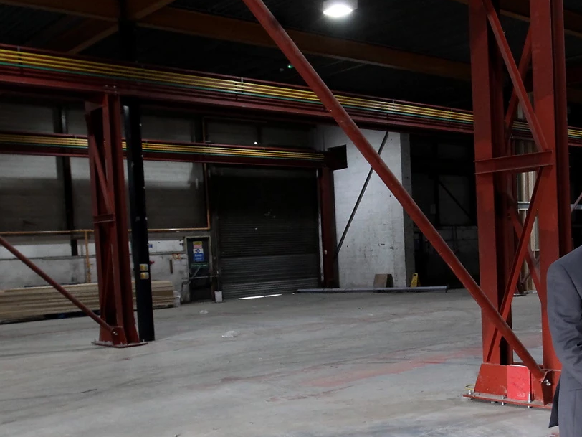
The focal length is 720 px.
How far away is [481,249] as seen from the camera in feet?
21.6

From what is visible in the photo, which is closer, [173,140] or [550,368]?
[550,368]

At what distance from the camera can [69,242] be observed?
67.2 feet

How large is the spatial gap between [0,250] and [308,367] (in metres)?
12.9

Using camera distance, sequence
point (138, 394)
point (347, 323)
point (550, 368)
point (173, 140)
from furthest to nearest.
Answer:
point (173, 140), point (347, 323), point (138, 394), point (550, 368)

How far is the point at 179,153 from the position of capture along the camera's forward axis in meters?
19.5

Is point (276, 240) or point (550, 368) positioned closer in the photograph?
point (550, 368)

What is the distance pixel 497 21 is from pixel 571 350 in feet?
15.5

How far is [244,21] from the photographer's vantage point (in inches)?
533

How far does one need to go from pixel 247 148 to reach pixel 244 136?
2341 millimetres

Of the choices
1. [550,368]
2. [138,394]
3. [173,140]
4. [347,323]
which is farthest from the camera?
[173,140]

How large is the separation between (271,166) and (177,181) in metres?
2.78

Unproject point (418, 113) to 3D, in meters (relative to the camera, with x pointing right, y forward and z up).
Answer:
(2.86, 15.86, 2.28)

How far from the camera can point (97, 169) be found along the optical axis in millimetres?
11870

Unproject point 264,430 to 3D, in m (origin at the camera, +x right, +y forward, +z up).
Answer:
(-0.20, 5.79, -1.73)

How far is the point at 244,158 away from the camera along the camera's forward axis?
21122mm

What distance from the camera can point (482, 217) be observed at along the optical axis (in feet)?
21.6

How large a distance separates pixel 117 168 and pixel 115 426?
5896 millimetres

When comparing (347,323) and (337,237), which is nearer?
(347,323)

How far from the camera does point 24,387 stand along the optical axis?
8664mm

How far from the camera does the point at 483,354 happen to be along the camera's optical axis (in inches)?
273

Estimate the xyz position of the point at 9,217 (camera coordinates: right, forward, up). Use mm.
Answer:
(-7082, 19759, -78)

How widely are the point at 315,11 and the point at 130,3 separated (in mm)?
3128
